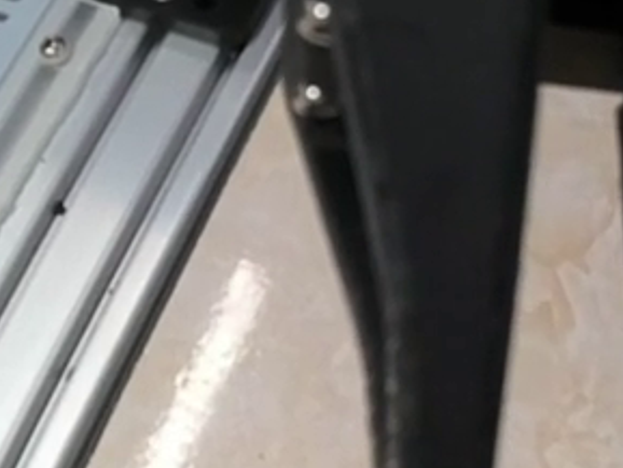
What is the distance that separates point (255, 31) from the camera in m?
0.389

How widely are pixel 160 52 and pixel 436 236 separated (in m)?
0.323

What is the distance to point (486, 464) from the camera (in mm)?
85

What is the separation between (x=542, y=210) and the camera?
354 millimetres

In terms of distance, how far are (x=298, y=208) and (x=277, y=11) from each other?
0.254 feet

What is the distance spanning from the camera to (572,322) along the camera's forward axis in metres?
0.336

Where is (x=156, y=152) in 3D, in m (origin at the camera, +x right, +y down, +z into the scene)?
(-0.053, -0.028, 0.376)

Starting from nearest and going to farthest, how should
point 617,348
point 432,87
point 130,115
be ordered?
point 432,87, point 617,348, point 130,115

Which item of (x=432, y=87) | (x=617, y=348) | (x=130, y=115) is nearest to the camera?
(x=432, y=87)

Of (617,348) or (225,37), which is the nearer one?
(617,348)

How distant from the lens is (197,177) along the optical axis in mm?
371

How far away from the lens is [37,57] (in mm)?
398

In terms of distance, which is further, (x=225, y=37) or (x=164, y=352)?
(x=225, y=37)

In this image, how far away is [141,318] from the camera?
351 millimetres

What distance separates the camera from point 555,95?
0.372 metres

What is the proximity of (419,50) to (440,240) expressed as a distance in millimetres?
14

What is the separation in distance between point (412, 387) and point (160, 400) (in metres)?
0.262

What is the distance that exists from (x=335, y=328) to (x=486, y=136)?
265 millimetres

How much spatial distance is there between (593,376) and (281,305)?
3.95 inches

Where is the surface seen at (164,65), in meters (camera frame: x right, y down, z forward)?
(-0.052, -0.060, 0.390)

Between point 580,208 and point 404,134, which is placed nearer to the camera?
point 404,134

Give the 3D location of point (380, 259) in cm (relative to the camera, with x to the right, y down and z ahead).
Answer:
(0.5, 0.2, 8.5)

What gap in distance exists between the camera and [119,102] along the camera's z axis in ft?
1.267
